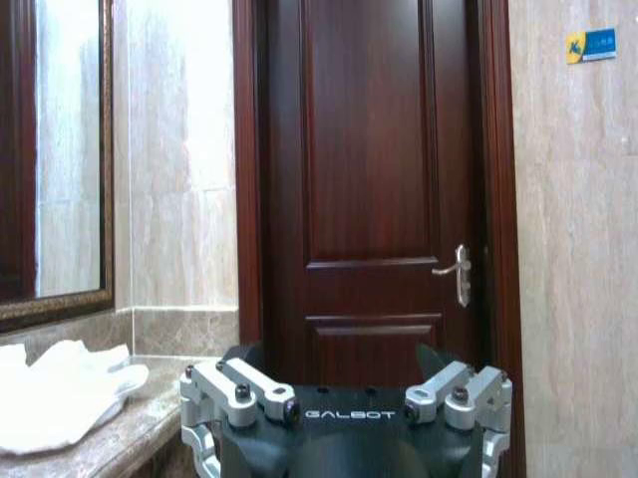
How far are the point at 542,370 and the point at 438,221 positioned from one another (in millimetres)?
432

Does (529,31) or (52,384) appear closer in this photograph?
(52,384)

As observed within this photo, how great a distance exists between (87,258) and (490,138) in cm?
133.0

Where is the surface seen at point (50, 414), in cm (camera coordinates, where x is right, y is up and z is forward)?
(-48.0, -23.2, 56.7)

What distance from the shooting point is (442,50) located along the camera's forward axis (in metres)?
1.06

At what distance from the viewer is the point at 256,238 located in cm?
102.0

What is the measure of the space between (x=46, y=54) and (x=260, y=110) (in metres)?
0.79

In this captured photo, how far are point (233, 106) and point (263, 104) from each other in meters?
0.10

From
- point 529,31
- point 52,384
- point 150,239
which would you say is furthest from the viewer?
point 150,239

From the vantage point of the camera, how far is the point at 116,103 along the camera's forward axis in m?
1.06

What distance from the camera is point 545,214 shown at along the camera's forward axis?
3.011 feet

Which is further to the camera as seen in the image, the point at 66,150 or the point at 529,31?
the point at 66,150

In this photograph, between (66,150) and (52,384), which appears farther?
(66,150)

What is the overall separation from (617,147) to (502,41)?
15.06 inches

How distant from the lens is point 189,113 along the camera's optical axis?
108.7 centimetres

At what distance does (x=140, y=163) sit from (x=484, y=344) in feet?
3.94

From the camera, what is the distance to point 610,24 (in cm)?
90.8

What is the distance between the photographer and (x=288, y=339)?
1.12 meters

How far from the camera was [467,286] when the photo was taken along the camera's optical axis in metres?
1.03

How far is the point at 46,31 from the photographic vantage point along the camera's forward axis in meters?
1.14

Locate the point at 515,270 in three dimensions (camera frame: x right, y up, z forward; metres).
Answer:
(0.542, -0.065, 0.909)

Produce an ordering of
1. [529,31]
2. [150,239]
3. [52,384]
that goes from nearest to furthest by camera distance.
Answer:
1. [52,384]
2. [529,31]
3. [150,239]

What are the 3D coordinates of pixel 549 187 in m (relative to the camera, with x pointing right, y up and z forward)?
(0.644, 0.111, 0.918)
